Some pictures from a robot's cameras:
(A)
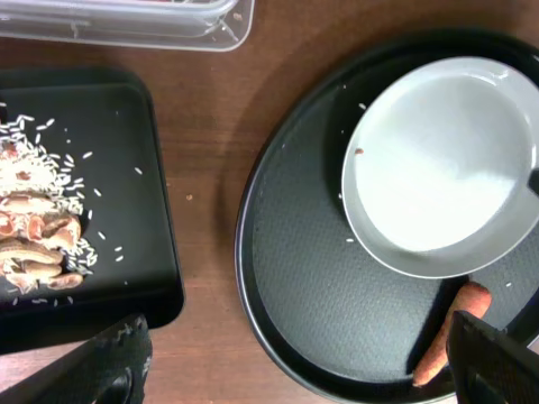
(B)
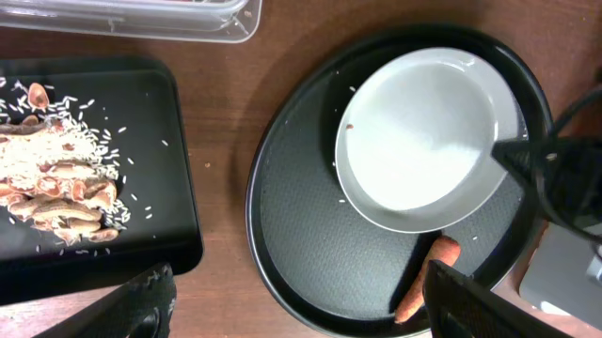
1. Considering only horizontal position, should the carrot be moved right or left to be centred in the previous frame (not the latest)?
Left.
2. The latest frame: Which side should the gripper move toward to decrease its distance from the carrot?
Right.
